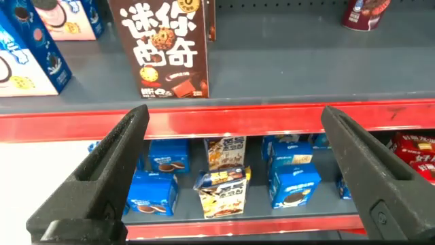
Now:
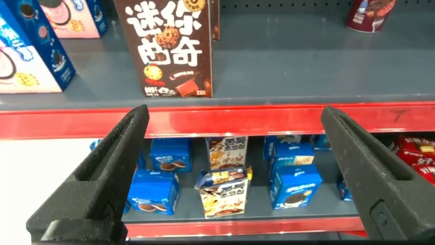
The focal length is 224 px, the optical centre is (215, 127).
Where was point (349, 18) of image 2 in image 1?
[345, 17]
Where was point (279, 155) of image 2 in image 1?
[277, 154]
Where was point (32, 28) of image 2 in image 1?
[27, 31]
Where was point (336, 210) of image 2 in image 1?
[335, 209]
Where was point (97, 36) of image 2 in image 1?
[93, 38]
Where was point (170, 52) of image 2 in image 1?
[166, 53]
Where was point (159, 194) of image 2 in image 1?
[158, 196]
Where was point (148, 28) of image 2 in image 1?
[143, 29]
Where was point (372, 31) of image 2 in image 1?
[368, 30]
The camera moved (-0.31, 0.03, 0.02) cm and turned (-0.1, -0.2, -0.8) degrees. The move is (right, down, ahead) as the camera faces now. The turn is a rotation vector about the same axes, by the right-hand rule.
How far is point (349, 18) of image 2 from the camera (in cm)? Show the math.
Same point in image 1: (345, 17)
Lens distortion: small
With the camera's turn undone = (345, 17) rotated by (0.1, 0.2, 0.8) degrees = (348, 18)
Parallax in x = 348 - 349 = -1 px, too small to triangulate
Depth by eye ≈ 40.3 cm
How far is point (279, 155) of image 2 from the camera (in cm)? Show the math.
Same point in image 1: (277, 154)
Lens distortion: small
With the camera's turn undone = (277, 154) rotated by (0.1, 0.2, 0.8) degrees = (277, 154)
Parallax in x = 277 - 279 = -2 px, too small to triangulate
Depth by eye ≈ 57.3 cm
